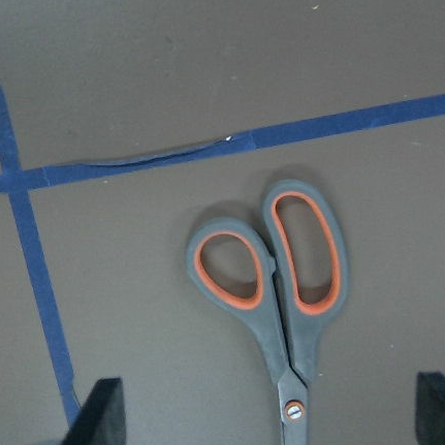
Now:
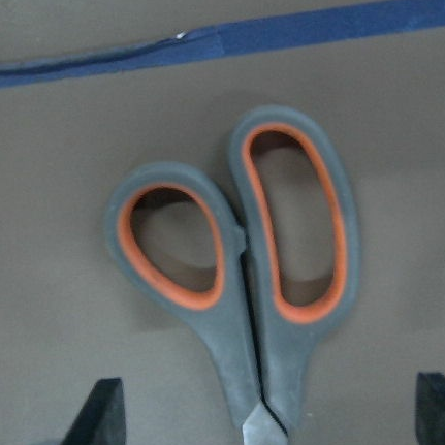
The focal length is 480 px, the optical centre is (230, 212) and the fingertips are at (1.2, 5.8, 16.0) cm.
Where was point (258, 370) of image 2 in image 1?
[286, 346]
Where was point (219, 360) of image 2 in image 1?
[261, 341]
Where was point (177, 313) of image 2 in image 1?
[233, 313]
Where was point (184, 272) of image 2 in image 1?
[235, 285]
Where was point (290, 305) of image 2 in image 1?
[305, 303]
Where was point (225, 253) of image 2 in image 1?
[263, 273]
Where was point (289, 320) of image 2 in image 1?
[305, 313]
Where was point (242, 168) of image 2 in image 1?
[271, 220]
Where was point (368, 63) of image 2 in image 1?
[347, 149]
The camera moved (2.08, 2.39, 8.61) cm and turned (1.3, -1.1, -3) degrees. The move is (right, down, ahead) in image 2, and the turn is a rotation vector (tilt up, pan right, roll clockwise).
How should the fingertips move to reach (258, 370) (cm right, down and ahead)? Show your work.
Same point in image 1: (286, 346)
Lens distortion: small
Without the rotation = (286, 346) rotated by (-1.3, 1.1, 3) degrees = (288, 361)
Shift in x = 288 - 258 = 30 px
Pixels from centre = 288 - 230 = 58 px
Depth = (focal length * move right - pixels from centre * move ahead) / shift = (480 * 2.08 - 58 * 8.61) / 30 = (998.4 - 499.38) / 30 = 499.02 / 30 = 16.6 cm
Right of the camera = (x - centre x) * depth / focal length = (258 - 230) * 16.6 / 480 = 1.0 cm
Down from the camera = (y - centre y) * depth / focal length = (370 - 212) * 16.6 / 480 = 5.5 cm
Offset = (right, down, depth) - fingertips = (1.0, 5.5, 16.6) - (1.2, 5.8, 16.0) = (-0.2, -0.3, 0.6) cm
Between the fingers? maybe
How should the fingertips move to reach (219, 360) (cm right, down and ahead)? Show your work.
Same point in image 1: (261, 341)
Lens distortion: small
Without the rotation = (261, 341) rotated by (-1.3, 1.1, 3) degrees = (263, 355)
Shift in x = 263 - 219 = 44 px
Pixels from centre = 263 - 230 = 33 px
Depth = (focal length * move right - pixels from centre * move ahead) / shift = (480 * 2.08 - 33 * 8.61) / 44 = (998.4 - 284.13) / 44 = 714.27 / 44 = 16.2 cm
Right of the camera = (x - centre x) * depth / focal length = (219 - 230) * 16.2 / 480 = -0.4 cm
Down from the camera = (y - centre y) * depth / focal length = (360 - 212) * 16.2 / 480 = 5.0 cm
Offset = (right, down, depth) - fingertips = (-0.4, 5.0, 16.2) - (1.2, 5.8, 16.0) = (-1.6, -0.8, 0.2) cm
Between the fingers? yes
